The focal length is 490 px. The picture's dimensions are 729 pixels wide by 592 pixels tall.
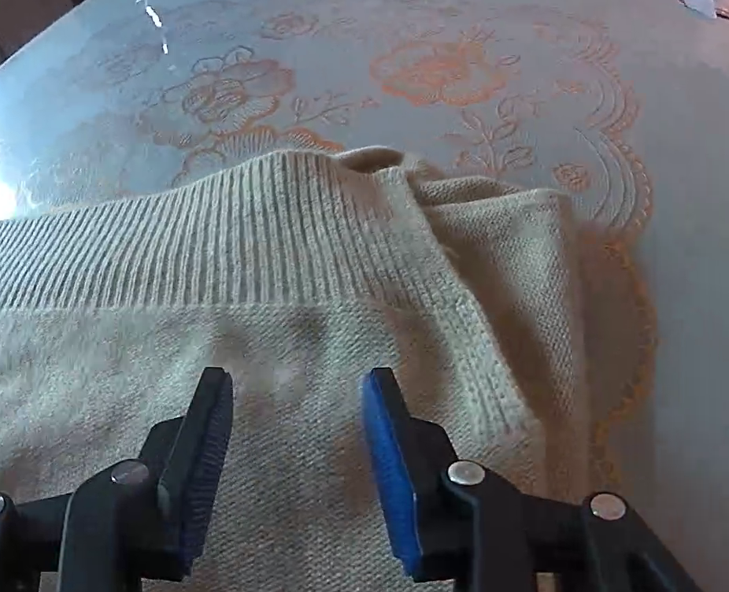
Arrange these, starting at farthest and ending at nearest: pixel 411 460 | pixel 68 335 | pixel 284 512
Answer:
pixel 68 335 > pixel 284 512 > pixel 411 460

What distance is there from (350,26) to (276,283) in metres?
0.30

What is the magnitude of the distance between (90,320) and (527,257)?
0.19m

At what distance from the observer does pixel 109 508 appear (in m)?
0.07

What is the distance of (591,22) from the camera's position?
1.160 ft

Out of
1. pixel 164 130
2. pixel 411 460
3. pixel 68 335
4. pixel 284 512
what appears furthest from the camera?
pixel 164 130

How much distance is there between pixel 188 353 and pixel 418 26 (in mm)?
334

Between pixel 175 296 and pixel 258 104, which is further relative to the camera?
pixel 258 104

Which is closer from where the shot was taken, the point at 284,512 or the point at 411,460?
the point at 411,460

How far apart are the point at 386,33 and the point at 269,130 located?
153 millimetres

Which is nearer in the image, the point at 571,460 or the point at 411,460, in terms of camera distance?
the point at 411,460

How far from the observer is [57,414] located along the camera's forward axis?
158 mm

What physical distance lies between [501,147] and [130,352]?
21.8 centimetres

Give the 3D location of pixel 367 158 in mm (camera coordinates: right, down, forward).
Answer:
(2, -73, 254)

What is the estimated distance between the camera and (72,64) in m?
0.43

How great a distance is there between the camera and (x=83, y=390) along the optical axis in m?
0.17

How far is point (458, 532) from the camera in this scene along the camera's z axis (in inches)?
2.92

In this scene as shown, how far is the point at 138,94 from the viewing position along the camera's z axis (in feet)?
1.15

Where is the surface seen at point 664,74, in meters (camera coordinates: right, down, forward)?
(0.243, -0.163, 0.299)

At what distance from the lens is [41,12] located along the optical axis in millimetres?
1851

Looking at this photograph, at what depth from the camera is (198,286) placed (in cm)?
19.0

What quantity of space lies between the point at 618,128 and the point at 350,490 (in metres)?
0.26

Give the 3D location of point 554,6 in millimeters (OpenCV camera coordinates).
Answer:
(192, -266, 377)
